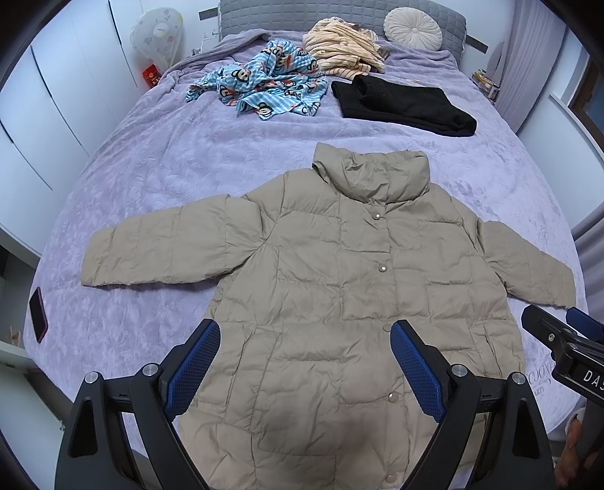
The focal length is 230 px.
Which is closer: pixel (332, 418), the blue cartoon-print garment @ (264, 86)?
Pixel (332, 418)
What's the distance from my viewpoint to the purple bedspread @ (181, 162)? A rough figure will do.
Approximately 49 centimeters
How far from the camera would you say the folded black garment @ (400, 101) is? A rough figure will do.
Approximately 57 centimeters
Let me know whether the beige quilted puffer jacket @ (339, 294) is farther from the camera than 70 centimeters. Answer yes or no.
No
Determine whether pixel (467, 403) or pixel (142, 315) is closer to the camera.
Pixel (467, 403)
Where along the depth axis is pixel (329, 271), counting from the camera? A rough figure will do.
Approximately 36 centimeters
